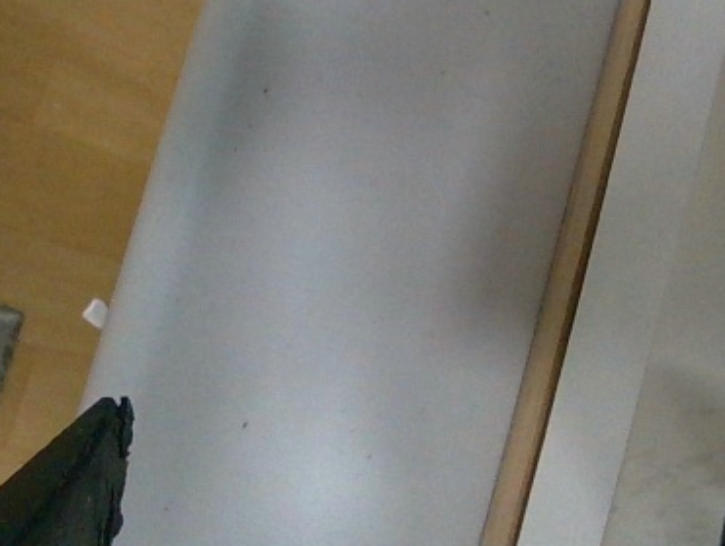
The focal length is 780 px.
Would you say pixel (487, 98) is behind pixel (219, 462), depth-wise, from the camera's view?
Yep.
Would you say pixel (268, 500) is behind pixel (456, 333), depth-wise, from the camera's view?
Nope.
Would you say pixel (98, 75) is behind pixel (153, 325), depth-wise, from the camera's view?
Yep.
Tell me the distance from the camera to pixel (520, 443). In centimetres, please. Digits only.
30.2
